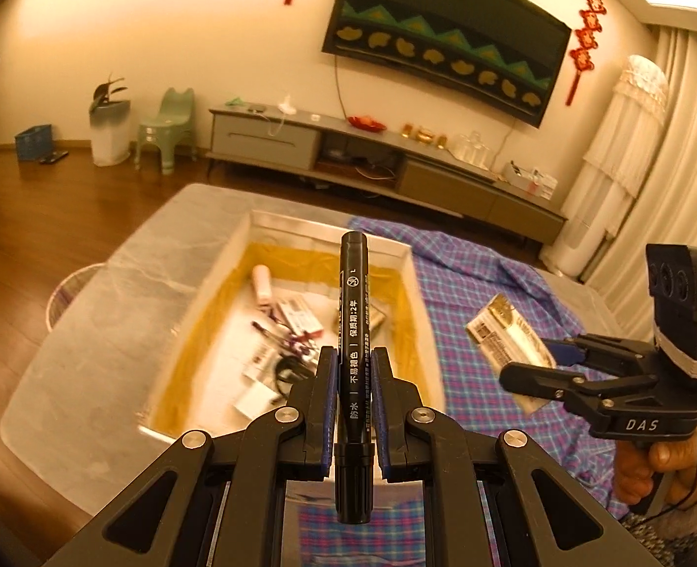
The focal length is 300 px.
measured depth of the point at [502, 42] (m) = 1.2
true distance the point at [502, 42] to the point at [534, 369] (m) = 1.9
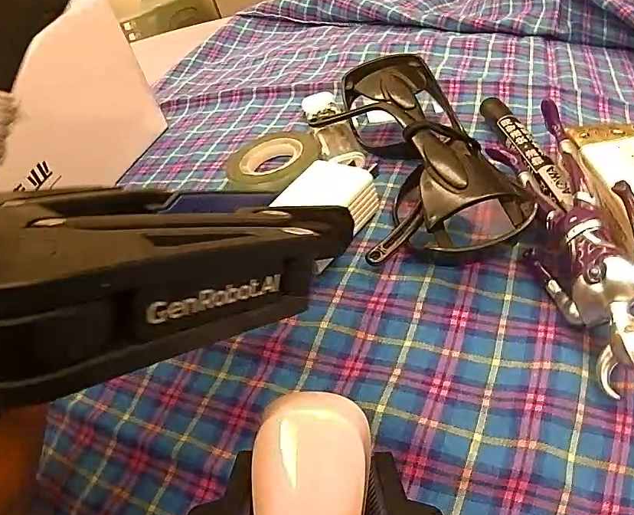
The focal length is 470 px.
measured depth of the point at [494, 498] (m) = 0.1
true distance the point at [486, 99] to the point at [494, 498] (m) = 0.2
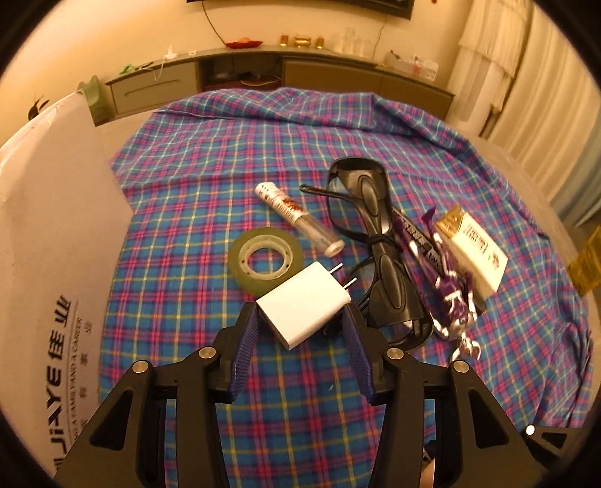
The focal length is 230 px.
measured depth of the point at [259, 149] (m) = 0.2
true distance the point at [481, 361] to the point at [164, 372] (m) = 0.2
